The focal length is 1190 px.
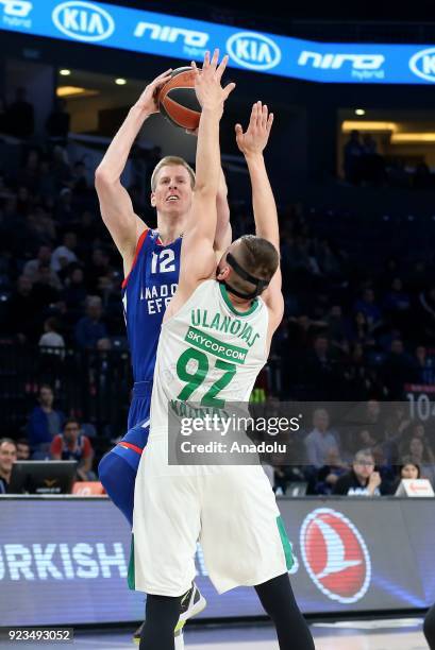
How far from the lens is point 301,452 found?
13.7 metres

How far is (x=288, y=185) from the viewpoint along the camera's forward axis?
2627 cm

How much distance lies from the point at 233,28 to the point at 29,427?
12.6m

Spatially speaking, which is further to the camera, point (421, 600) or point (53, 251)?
point (53, 251)

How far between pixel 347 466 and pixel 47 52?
13.7m

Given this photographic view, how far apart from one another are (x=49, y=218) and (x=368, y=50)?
33.8ft

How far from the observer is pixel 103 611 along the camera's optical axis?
28.2 ft

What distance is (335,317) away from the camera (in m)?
20.1

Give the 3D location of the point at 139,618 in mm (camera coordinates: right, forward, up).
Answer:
(-569, 8711, -2156)

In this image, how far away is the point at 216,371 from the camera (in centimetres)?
466

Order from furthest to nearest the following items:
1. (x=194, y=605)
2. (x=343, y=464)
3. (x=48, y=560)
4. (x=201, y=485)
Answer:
(x=343, y=464), (x=48, y=560), (x=194, y=605), (x=201, y=485)

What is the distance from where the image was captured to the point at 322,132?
93.6 ft

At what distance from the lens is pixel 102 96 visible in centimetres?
2745

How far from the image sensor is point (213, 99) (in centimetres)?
488

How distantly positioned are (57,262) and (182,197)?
11983mm

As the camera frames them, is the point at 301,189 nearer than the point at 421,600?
No

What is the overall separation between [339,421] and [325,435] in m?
1.71

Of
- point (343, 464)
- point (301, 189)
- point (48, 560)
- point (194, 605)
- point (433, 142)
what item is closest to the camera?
point (194, 605)

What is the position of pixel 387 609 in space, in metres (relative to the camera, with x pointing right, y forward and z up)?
(1.39, 9.72, -2.33)

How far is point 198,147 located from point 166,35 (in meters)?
19.4

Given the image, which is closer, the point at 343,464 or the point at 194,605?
the point at 194,605

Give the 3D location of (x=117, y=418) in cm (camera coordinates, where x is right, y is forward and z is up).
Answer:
(-126, 1495, -118)

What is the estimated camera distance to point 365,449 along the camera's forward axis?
1438 centimetres
